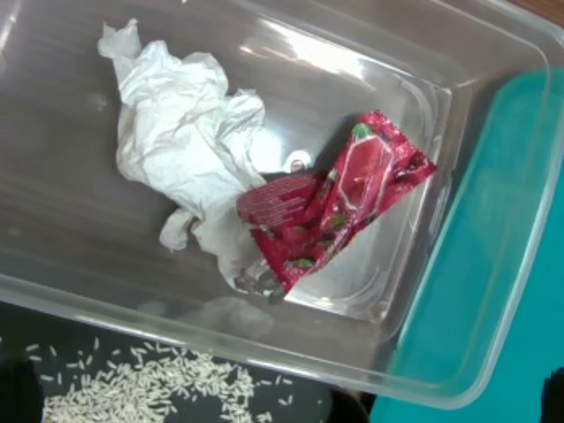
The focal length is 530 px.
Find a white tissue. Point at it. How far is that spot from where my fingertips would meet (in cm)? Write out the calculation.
Where the fingertips would meet: pixel (288, 387), depth ~ 9.5 cm
White tissue: pixel (186, 129), depth ~ 26.2 cm
Ahead = object depth - fingertip depth = 26.2 - 9.5 = 16.7 cm
Right of the fingertips ~ -5.2 cm
Down from the fingertips ~ -7.0 cm
Total distance = sqrt(ahead**2 + right**2 + down**2) = sqrt(16.7**2 + (-5.2)**2 + (-7.0)**2) = 18.8 cm
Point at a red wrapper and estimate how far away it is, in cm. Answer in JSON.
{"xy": [309, 210], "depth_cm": 29.2}
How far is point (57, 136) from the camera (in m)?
0.300
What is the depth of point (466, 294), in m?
0.279
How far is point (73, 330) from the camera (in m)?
0.304
